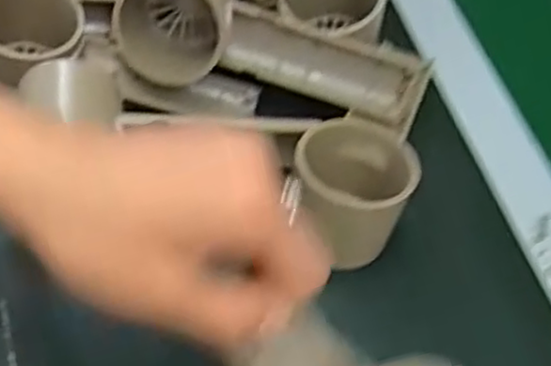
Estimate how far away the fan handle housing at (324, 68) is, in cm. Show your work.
Endpoints: (227, 28), (421, 99)
Actual size ≈ 11.1 cm
Apparent size = √((421 - 227)² + (99 - 28)²) = 207 px
Focal length ≈ 700 px
Depth = focal length × actual size / apparent size = 700 × 11.1 / 207 = 37.5 cm
